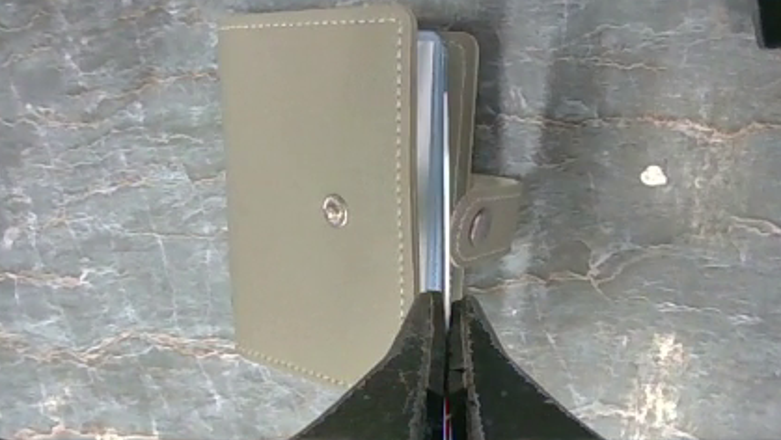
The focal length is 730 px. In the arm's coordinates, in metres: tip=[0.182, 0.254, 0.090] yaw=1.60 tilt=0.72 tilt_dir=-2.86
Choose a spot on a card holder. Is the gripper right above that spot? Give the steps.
Card holder: pixel (317, 84)
Where the gripper would land: (490, 252)
Offset right in the image ≈ -0.043 m
Offset up in the image ≈ 0.046 m
Image right, in the arm's axes = (cos(yaw), sin(yaw)) = (cos(1.60), sin(1.60)) = (-0.029, 1.000)
Image up, in the arm's axes = (-sin(yaw), cos(yaw)) = (-1.000, -0.029)
Move = offset right × image right + offset up × image up = -0.043 × (-0.029, 1.000) + 0.046 × (-1.000, -0.029) = (-0.045, -0.044) m
Target = tip + move = (0.182, 0.254) + (-0.045, -0.044) = (0.137, 0.210) m
Length of the move = √((-0.045)² + (-0.044)²) = 0.063 m
Lined up (within 0.02 m)? 0.063 ≥ 0.02, so no
